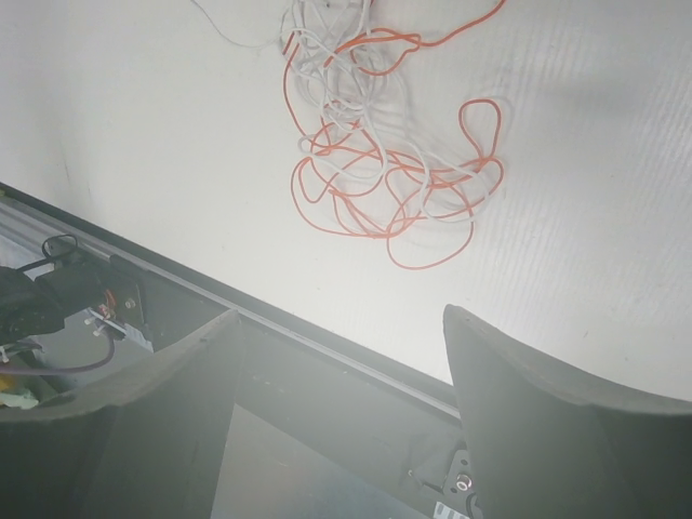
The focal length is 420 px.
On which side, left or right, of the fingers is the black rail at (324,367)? Left.
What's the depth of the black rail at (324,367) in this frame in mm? 414 mm.
